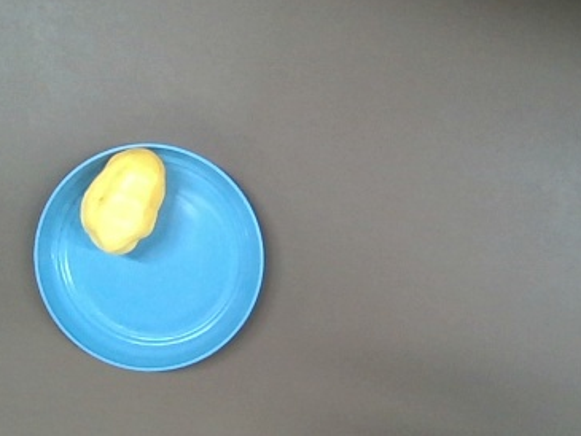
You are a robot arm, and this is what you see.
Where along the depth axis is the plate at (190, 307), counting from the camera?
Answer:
The estimated depth of the plate at (190, 307) from the camera is 0.542 m.
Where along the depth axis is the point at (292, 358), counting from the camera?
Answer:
The estimated depth of the point at (292, 358) from the camera is 0.557 m.
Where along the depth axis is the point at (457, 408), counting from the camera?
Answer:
The estimated depth of the point at (457, 408) from the camera is 0.565 m.
